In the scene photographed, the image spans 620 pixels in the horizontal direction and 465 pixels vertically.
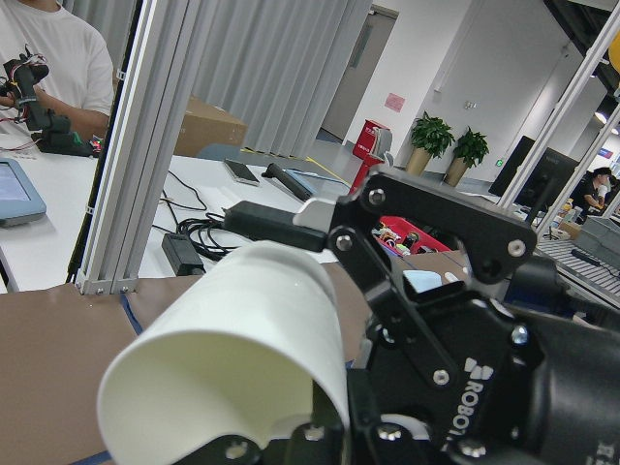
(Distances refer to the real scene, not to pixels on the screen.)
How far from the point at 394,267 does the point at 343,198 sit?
38mm

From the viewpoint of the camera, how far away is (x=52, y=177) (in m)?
0.935

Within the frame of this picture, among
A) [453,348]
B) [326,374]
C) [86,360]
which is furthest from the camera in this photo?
[86,360]

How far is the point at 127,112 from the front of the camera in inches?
17.99

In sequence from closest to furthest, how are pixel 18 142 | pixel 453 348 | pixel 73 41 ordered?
pixel 453 348 < pixel 18 142 < pixel 73 41

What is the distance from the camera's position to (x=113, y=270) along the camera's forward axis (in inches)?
21.52

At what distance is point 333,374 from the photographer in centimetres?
12.8

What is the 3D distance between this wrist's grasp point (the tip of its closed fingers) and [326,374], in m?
0.042

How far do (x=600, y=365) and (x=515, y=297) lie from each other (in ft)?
0.260

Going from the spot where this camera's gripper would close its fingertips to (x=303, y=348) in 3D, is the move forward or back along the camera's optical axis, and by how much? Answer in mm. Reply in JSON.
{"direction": "back", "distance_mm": 36}

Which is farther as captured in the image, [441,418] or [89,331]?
[89,331]

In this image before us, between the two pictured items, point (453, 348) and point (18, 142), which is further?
point (18, 142)

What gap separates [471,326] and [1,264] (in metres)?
0.719

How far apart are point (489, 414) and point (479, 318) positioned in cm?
3.5

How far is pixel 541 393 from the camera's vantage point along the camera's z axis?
0.142m

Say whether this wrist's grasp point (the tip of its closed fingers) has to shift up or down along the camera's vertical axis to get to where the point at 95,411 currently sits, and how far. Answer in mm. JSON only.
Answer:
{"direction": "down", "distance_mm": 108}

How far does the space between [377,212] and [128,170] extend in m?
0.409

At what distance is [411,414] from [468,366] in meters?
0.028

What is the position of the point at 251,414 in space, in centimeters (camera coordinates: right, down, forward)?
(-2.3, 6.9, 17.2)

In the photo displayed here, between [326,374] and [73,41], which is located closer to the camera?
[326,374]

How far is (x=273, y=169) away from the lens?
4.969 feet

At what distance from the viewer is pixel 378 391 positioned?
0.169 m

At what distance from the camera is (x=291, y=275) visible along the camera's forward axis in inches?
6.42

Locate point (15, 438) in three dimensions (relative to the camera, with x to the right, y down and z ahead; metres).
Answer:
(-0.245, 0.168, 0.368)

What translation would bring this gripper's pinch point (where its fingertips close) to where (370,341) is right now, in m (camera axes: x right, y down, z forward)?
(0.009, -0.018, 0.007)

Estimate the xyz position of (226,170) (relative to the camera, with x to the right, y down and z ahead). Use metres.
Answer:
(-0.272, -0.203, 1.417)

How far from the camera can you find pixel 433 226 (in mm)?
153
